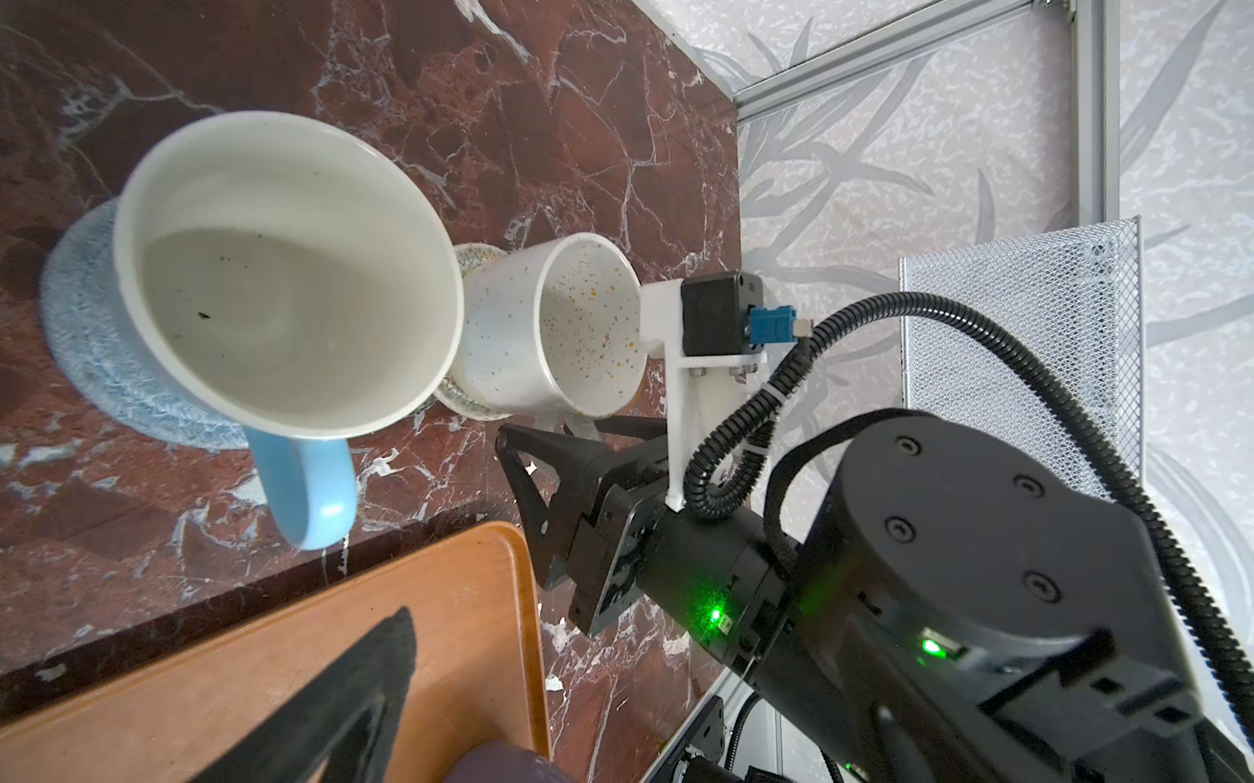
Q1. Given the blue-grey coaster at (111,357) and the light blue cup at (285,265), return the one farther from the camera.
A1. light blue cup

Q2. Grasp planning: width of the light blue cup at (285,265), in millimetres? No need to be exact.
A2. 83

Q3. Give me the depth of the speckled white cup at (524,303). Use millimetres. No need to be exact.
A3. 200

